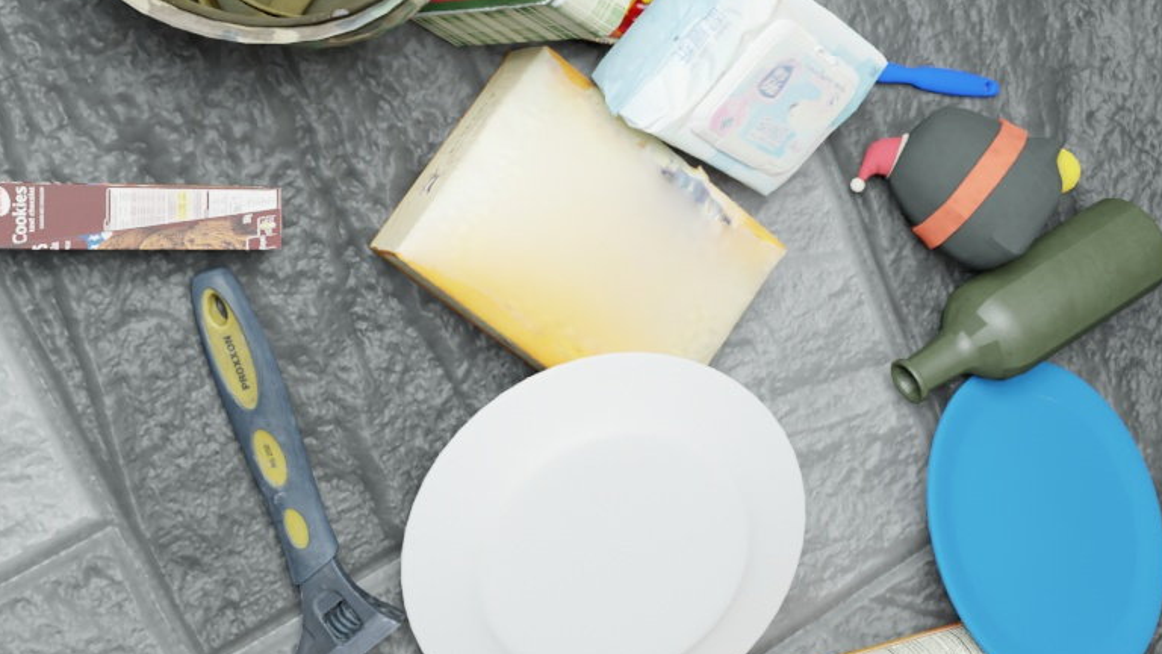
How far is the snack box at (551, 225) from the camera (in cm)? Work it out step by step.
Edge pixels: (446, 139), (724, 343)
Physical span ≈ 19.8 cm
Apparent span = √((724 - 446)² + (343 - 139)²) = 345 px
Focal length ≈ 1390 px
Distance = focal length · physical span / apparent span = 1390 · 19.8 / 345 = 79.8 cm
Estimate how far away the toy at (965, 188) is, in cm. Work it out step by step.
Edge pixels: (878, 139), (1029, 247)
Physical span ≈ 11.9 cm
Apparent span = √((1029 - 878)² + (247 - 139)²) = 186 px
Distance = focal length · physical span / apparent span = 1390 · 11.9 / 186 = 88.9 cm
